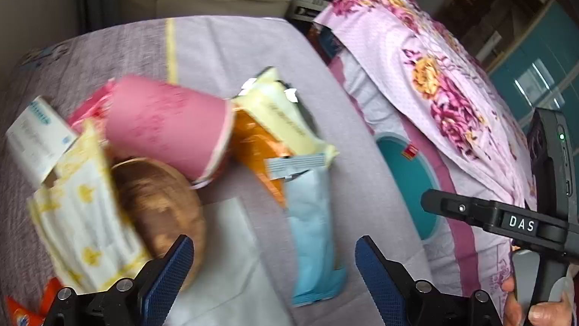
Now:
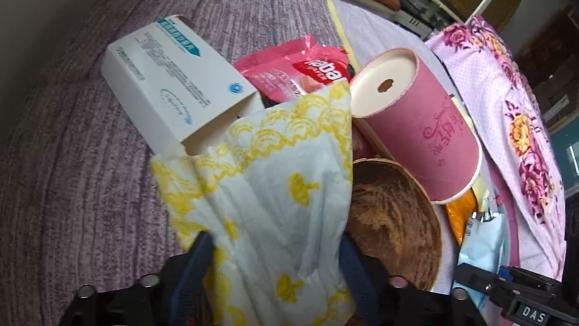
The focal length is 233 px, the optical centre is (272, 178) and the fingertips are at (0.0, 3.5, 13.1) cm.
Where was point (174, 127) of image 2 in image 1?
[39, 175]
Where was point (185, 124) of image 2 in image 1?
[43, 172]
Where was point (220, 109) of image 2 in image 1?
[58, 157]
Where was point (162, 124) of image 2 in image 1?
[34, 175]
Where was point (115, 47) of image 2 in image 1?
[10, 131]
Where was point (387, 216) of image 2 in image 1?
[167, 199]
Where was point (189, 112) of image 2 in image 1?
[44, 164]
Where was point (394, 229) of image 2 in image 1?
[175, 208]
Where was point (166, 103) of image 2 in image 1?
[34, 162]
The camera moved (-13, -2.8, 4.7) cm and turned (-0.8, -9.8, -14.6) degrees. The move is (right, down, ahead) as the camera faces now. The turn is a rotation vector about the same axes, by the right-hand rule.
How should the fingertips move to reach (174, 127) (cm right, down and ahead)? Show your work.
Match in image 1: (39, 175)
Lens distortion: too large to triangulate
Estimated depth ≈ 11.8 cm
Right of the camera ≈ -5.4 cm
Down from the camera ≈ -2.8 cm
From the fingertips = (right, down, depth) - fingertips = (-5.4, -2.8, 11.8) - (0.0, 3.5, 13.1) = (-5.4, -6.3, -1.3) cm
Between the fingers? no
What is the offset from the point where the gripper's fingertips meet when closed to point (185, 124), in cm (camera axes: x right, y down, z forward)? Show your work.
Match in image 1: (43, 172)
Lens distortion: too large to triangulate
Estimated depth ≈ 12.0 cm
Right of the camera ≈ -4.8 cm
Down from the camera ≈ -3.0 cm
From the fingertips = (right, down, depth) - fingertips = (-4.8, -3.0, 12.0) - (0.0, 3.5, 13.1) = (-4.8, -6.5, -1.1) cm
Between the fingers? no
